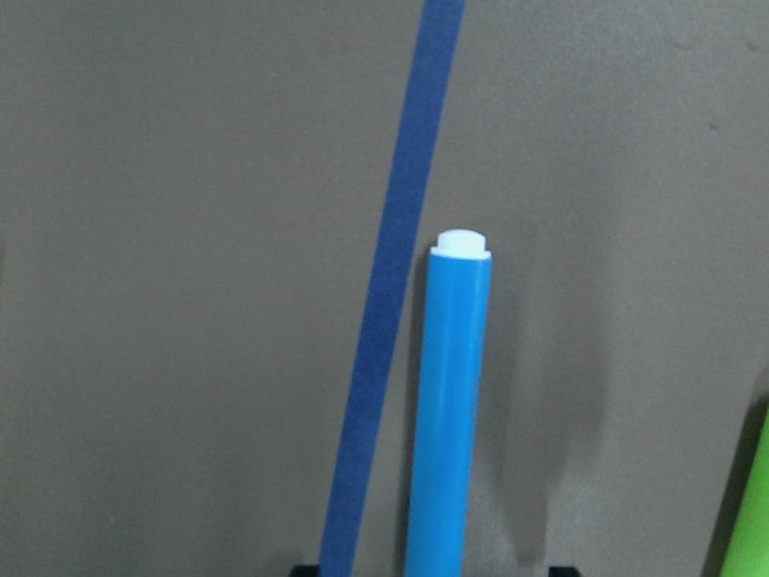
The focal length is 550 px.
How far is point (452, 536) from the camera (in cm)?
14.6
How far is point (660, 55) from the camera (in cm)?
14.1
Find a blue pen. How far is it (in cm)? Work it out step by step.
Pixel: (460, 259)
Opposite edges: (419, 402), (476, 406)
Apparent size = √((476 - 419)² + (406 - 402)²) = 57 px
True size ≈ 1.5 cm
Depth = focal length × true size / apparent size = 550 × 1.5 / 57 = 14.5 cm
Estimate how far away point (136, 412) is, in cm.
15.6
